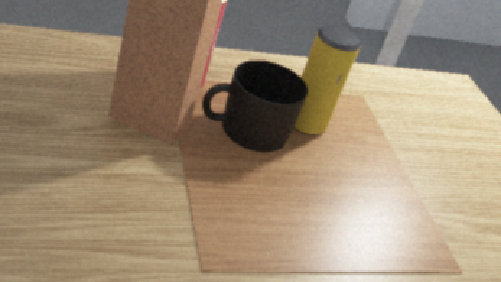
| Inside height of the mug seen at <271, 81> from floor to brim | 67 mm |
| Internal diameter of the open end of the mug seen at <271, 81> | 87 mm |
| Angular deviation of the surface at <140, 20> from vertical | 0 deg |
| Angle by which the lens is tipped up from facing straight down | 53 deg |
